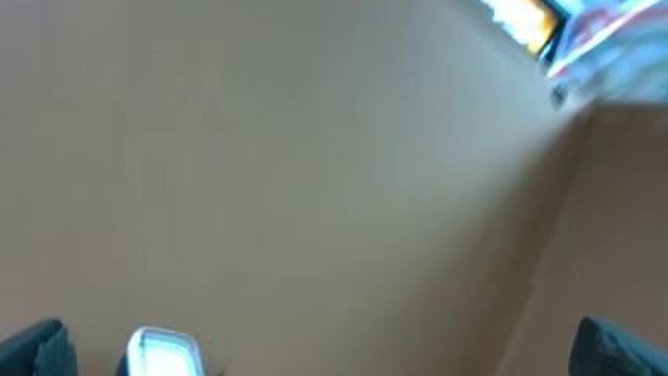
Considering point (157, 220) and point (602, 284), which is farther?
point (602, 284)

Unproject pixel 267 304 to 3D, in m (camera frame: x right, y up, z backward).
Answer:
(-0.100, -0.175, -0.759)

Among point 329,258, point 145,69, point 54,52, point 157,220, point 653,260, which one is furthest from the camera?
point 653,260

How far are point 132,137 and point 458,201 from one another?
23.15 inches

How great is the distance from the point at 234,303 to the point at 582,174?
2.450 feet

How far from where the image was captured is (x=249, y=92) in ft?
2.17

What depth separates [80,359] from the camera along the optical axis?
0.63 meters

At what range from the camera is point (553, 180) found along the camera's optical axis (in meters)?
1.08

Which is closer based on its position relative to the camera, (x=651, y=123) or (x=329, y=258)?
(x=329, y=258)

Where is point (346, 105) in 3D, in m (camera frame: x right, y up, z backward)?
(0.018, 0.125, -0.747)

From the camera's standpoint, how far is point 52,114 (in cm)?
54.1

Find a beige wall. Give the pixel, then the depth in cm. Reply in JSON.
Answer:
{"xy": [217, 92], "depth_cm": 63.7}

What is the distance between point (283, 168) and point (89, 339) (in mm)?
335

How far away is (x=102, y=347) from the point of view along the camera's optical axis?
63.8 centimetres

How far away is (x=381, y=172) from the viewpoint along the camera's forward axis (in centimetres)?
81.7

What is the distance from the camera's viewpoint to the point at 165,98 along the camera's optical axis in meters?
0.60

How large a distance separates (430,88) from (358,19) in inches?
7.19

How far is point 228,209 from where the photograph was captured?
0.69 meters
